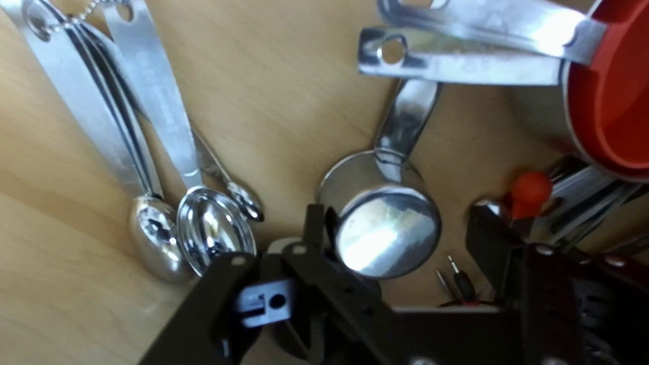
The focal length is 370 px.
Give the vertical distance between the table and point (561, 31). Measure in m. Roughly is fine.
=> 0.04
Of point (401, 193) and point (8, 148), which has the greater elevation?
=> point (401, 193)
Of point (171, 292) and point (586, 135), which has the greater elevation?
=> point (586, 135)
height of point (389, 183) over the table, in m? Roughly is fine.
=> 0.03
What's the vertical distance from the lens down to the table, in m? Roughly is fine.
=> 0.16
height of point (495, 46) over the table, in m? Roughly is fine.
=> 0.04
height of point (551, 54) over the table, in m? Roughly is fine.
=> 0.04
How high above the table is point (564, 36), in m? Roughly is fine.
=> 0.04
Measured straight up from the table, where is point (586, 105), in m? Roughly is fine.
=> 0.04
